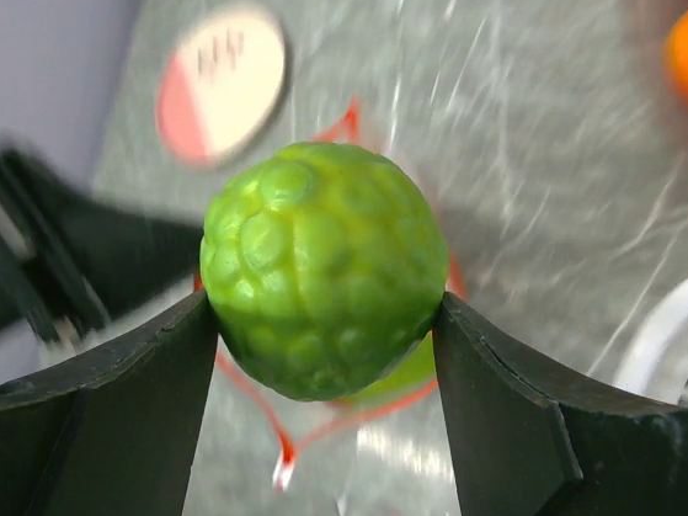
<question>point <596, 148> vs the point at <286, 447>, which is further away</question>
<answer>The point at <286, 447></answer>
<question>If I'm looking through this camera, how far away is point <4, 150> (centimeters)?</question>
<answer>Around 21.5 centimeters</answer>
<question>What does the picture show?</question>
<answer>A gripper with two dark fingers holds a bumpy green object above a grey, marbled surface with several blurry items on it.</answer>
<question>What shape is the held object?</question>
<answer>Roughly round, with a bumpy surface</answer>
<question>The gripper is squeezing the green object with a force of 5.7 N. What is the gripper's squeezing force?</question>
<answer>5.7 N</answer>
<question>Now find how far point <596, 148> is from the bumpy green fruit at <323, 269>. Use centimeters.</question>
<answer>Around 36.8 centimeters</answer>
